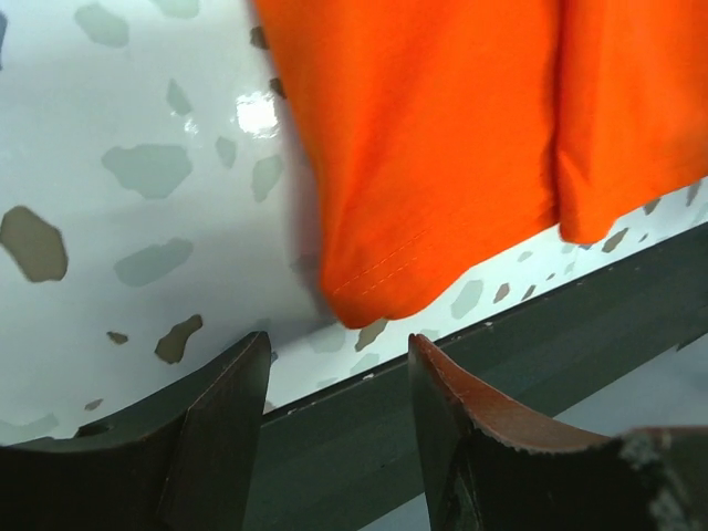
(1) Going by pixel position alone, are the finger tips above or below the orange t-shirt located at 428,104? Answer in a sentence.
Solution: In the camera image, the finger tips are below the orange t-shirt located at 428,104.
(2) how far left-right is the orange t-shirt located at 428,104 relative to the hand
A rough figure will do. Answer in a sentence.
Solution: The off-center distance of the orange t-shirt located at 428,104 from the gripper centerline is 3 cm to the right.
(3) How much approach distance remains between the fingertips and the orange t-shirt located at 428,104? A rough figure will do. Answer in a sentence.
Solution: The forward distance from the fingertips along the gripper's pointing direction to the orange t-shirt located at 428,104 is 4 cm.
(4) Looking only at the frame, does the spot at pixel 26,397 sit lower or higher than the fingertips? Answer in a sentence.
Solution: In the frame, the spot at pixel 26,397 appears lower than the fingertips.
